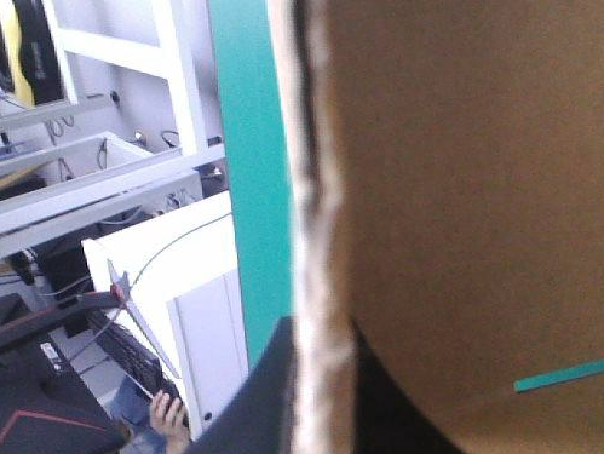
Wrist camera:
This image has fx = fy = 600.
Let me know the depth of pixel (x=224, y=426). ~0.081 metres.
Ranking pixel (x=223, y=1) and pixel (x=383, y=390) by distance from the camera, which comes out farther? Pixel (x=223, y=1).
Along the viewing direction, how far away is pixel (x=263, y=429)? ~0.079 metres.
For this image, determine the depth of pixel (x=295, y=365). ~0.096 metres.
